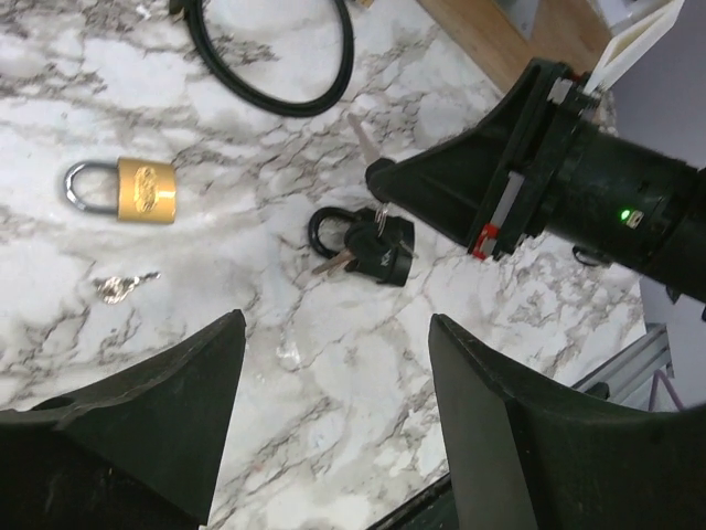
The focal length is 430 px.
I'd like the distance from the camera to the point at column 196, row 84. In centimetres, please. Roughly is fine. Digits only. 29
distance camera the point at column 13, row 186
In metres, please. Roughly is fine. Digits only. 0.23
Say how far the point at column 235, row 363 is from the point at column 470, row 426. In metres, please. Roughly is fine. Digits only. 0.08
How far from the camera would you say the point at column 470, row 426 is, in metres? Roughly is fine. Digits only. 0.10
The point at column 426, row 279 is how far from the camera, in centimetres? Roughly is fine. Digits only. 40
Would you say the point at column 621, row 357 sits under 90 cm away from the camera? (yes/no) yes
